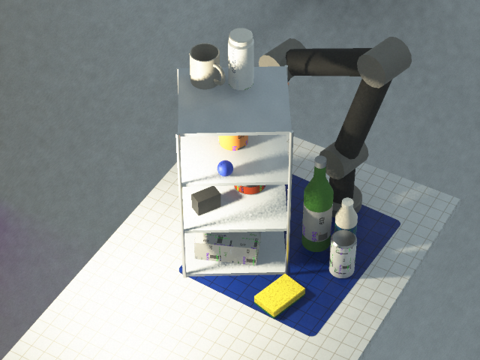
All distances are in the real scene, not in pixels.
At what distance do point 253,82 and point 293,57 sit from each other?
0.623 ft

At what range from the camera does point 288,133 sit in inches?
118.81

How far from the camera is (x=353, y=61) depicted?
10.269 feet

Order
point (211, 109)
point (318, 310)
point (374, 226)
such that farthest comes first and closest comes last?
point (374, 226), point (318, 310), point (211, 109)

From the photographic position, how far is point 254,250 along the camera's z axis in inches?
131.20

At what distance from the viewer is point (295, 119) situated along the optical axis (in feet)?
16.812

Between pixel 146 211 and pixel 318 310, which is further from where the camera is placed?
pixel 146 211

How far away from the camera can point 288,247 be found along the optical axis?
3.285 metres

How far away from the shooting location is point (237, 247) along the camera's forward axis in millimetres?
3336

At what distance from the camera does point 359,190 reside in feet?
11.618

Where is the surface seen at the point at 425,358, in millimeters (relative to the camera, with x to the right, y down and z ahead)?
(615, 590, 4267)

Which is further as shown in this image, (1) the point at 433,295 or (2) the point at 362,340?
(1) the point at 433,295

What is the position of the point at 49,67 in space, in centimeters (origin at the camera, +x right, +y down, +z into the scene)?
(-79.1, -46.6, 536.0)

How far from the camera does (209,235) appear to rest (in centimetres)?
336.2

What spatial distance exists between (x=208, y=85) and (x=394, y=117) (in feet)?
6.996

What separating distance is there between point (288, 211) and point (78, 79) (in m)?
2.305

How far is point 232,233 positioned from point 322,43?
7.396 ft
